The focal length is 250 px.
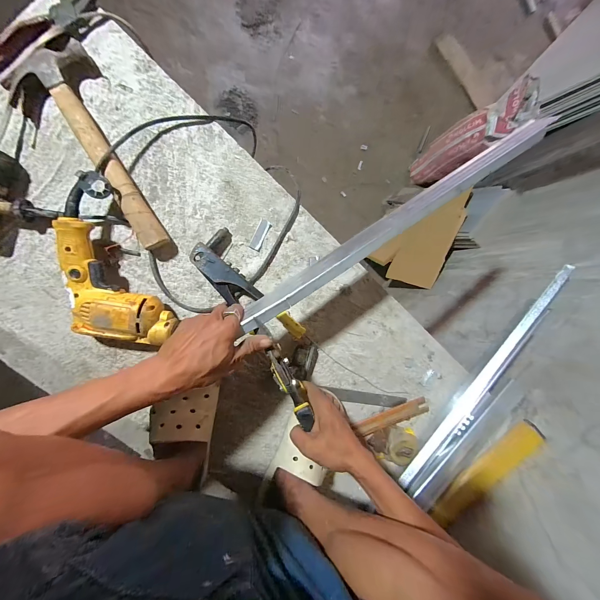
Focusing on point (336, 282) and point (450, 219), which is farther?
point (450, 219)

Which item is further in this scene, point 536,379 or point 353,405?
point 536,379

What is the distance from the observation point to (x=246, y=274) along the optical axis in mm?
466

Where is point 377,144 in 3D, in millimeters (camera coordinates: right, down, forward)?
(571, -1152, 1876)

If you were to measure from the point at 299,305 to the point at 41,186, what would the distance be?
0.463 m

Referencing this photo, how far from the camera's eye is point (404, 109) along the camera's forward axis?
1.884 m

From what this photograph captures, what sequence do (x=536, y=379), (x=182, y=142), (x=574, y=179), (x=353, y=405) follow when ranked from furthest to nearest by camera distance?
(x=574, y=179), (x=536, y=379), (x=353, y=405), (x=182, y=142)

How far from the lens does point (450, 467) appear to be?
512 mm

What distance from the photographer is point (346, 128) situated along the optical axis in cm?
189.9

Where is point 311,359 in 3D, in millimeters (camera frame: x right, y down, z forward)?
(22, 115, 493)

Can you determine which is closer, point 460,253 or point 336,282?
point 336,282

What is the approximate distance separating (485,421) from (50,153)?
3.058 feet

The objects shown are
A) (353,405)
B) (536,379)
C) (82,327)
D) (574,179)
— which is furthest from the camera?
(574,179)

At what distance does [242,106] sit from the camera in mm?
1444

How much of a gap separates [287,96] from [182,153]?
1.728 m

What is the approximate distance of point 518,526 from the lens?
0.437m

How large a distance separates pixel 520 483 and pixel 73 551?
67.0 centimetres

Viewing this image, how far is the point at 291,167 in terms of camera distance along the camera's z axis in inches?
70.36

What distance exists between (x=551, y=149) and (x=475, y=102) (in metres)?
1.104

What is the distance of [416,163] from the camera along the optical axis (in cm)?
160.2

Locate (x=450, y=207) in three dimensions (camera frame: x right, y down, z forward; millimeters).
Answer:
(691, -424, 1162)

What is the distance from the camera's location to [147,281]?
1.461 ft

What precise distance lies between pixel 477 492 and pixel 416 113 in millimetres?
2304
